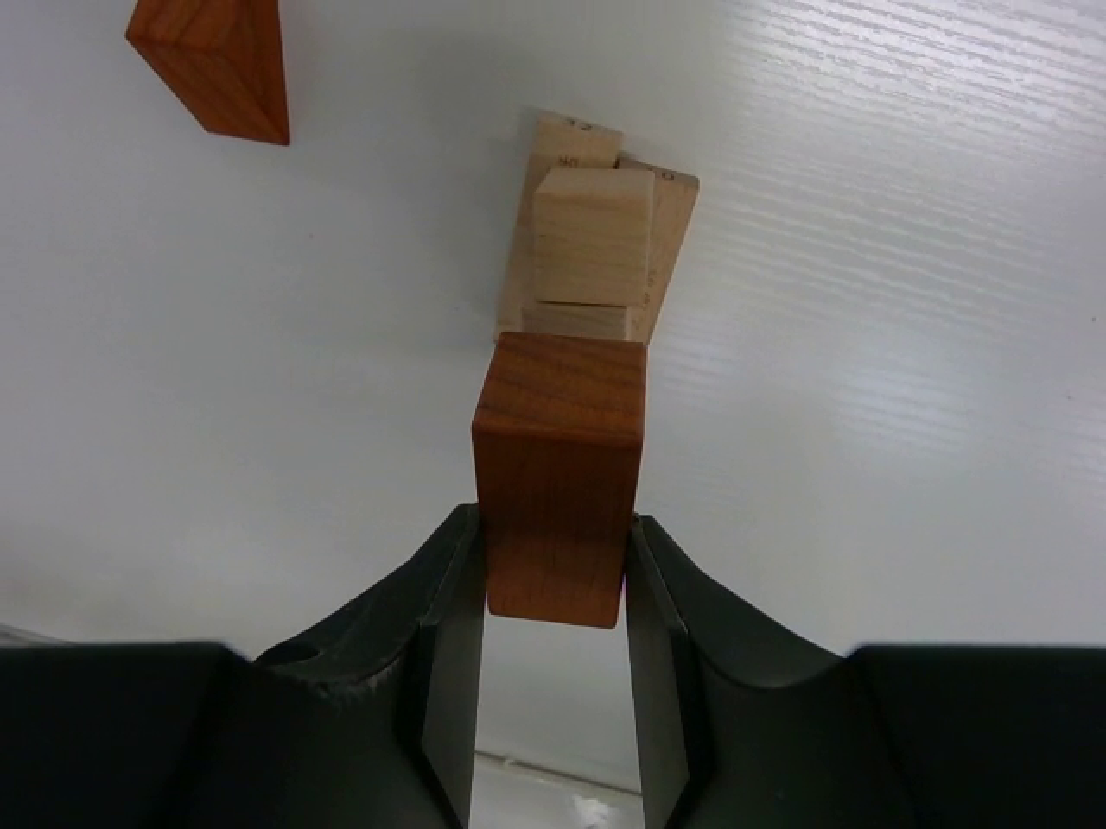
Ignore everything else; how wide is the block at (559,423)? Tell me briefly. For the block at (559,423), the width is 2.9 cm.
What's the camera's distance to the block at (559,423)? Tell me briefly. The distance between the lens and the block at (559,423) is 11.6 cm.
